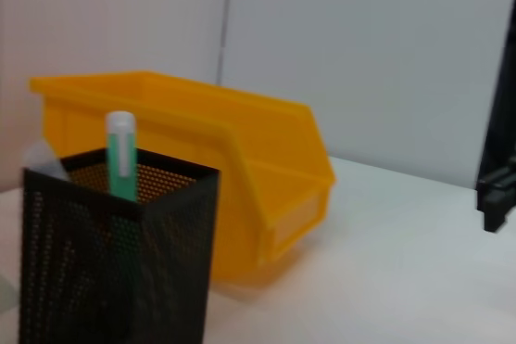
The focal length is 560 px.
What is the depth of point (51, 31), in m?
0.551
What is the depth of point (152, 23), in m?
0.695
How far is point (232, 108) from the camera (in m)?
0.515
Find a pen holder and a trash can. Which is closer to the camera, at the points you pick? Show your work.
Pen holder: at (117, 256), depth ≈ 25.7 cm
Trash can: at (231, 167), depth ≈ 38.1 cm
Comparison: 25.7 < 38.1
Closer to the camera: pen holder
